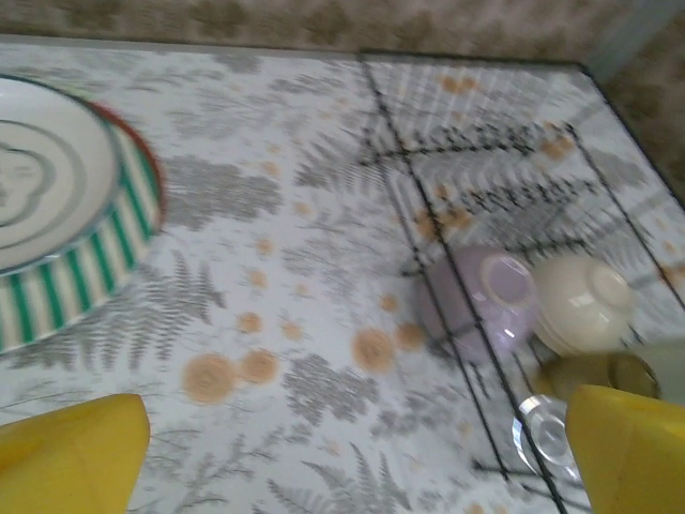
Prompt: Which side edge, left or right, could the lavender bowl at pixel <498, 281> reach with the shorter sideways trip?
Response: right

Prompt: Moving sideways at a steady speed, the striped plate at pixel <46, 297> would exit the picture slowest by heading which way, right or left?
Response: right

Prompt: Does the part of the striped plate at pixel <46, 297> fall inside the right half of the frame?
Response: no

